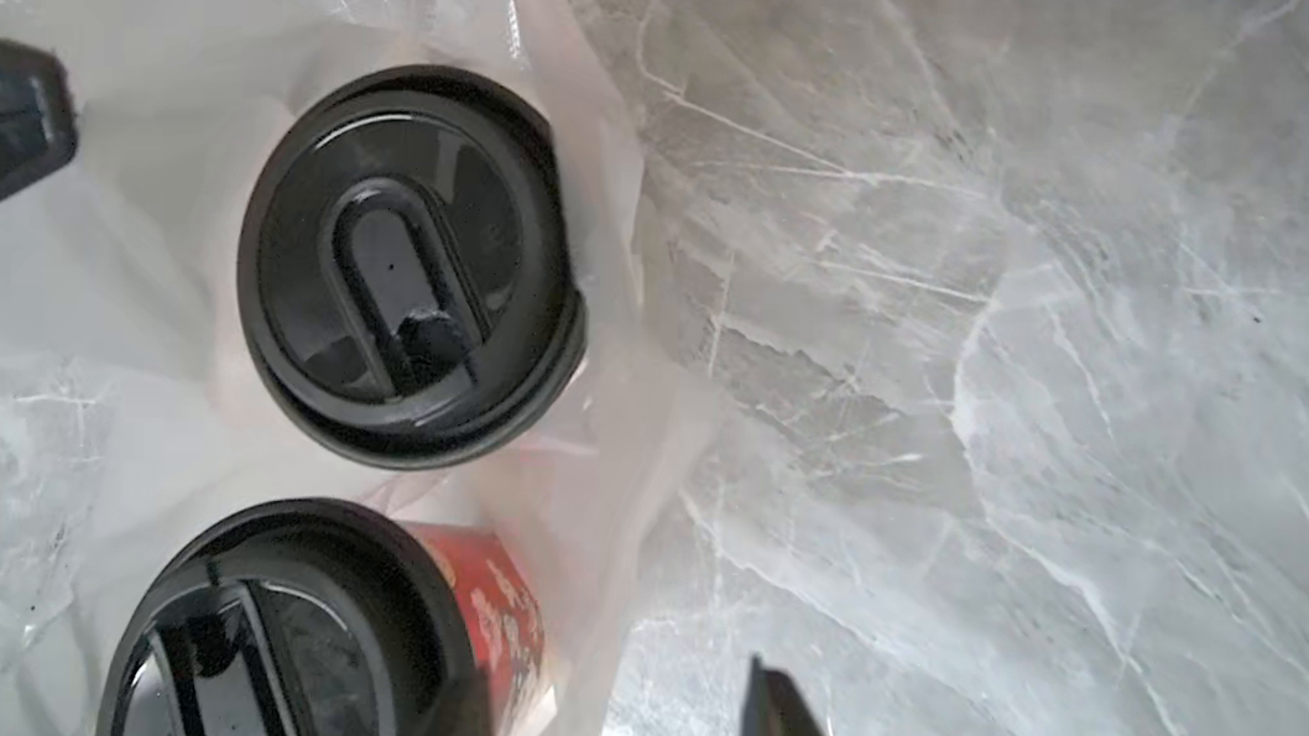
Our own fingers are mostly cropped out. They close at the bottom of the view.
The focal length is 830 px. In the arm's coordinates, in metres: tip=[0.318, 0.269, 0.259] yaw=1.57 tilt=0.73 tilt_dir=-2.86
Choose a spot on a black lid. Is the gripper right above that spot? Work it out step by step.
Black lid: pixel (405, 276)
Going straight down, the gripper lands at: (750, 544)
Error right in the image ~ -0.065 m
Error up in the image ~ 0.067 m
Image right, in the arm's axes = (cos(yaw), sin(yaw)) = (cos(1.57), sin(1.57)) = (0.001, 1.000)
Image up, in the arm's axes = (-sin(yaw), cos(yaw)) = (-1.000, 0.001)
Move = error right * image right + error up * image up = -0.065 * (0.001, 1.000) + 0.067 * (-1.000, 0.001) = (-0.067, -0.065) m
New position = tip + move = (0.318, 0.269) + (-0.067, -0.065) = (0.251, 0.204) m
Length of the move = sqrt((-0.067)**2 + (-0.065)**2) = 0.093 m
Lined up (within 0.02 m)? 0.093 >= 0.02, so no
